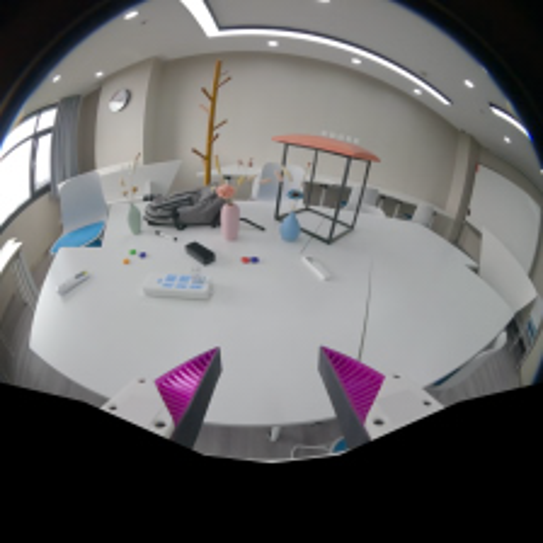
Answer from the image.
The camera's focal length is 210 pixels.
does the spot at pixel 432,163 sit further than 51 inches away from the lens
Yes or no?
yes
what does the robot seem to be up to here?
the open gripper is facing a table of scattered small items, so it may be about to pick something up, though the exact task isn't clear.
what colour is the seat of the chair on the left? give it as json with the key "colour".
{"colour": "blue"}
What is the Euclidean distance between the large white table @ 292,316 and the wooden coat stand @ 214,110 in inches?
approx. 56.0 inches
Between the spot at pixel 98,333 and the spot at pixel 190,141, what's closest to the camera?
the spot at pixel 98,333
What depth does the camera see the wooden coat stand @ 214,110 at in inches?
approx. 43.7 inches
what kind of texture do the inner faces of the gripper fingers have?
they're covered in ridges, like a row of raised lines.
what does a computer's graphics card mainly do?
it renders the images and video that get shown on the screen.
